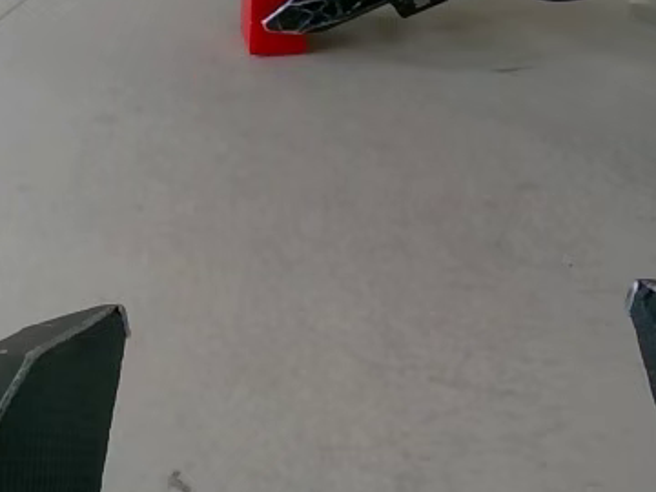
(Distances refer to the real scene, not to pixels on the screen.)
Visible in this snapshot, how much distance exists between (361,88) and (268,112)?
0.173 ft

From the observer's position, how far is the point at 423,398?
244 mm

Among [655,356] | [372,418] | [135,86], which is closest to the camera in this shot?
[655,356]

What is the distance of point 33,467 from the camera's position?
0.234 ft

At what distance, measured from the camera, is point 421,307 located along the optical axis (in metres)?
0.274

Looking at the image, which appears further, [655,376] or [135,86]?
[135,86]

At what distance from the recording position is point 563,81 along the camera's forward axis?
15.50 inches

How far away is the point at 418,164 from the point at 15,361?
0.914 feet

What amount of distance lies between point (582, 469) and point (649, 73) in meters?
0.261

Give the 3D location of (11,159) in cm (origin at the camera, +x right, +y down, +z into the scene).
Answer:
(-14.3, -3.9, 32.3)

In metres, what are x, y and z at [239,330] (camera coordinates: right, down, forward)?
(-0.032, 0.031, 0.260)

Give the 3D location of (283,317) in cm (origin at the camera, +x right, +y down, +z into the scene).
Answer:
(-1.7, 2.7, 26.5)

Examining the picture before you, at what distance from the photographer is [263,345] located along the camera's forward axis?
0.256 m

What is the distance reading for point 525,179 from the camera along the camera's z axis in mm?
334

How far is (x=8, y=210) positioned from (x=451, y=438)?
0.662 feet

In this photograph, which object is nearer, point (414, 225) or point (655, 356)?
point (655, 356)

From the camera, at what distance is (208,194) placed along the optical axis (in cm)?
31.4

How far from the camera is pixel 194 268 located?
28.1 centimetres

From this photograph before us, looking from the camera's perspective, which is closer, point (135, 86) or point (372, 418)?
point (372, 418)

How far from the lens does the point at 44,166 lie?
32.1cm

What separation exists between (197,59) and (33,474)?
1.135 feet

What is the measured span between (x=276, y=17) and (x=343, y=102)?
0.175 feet

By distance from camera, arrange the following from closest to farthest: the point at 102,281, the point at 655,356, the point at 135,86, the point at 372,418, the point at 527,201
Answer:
1. the point at 655,356
2. the point at 372,418
3. the point at 102,281
4. the point at 527,201
5. the point at 135,86
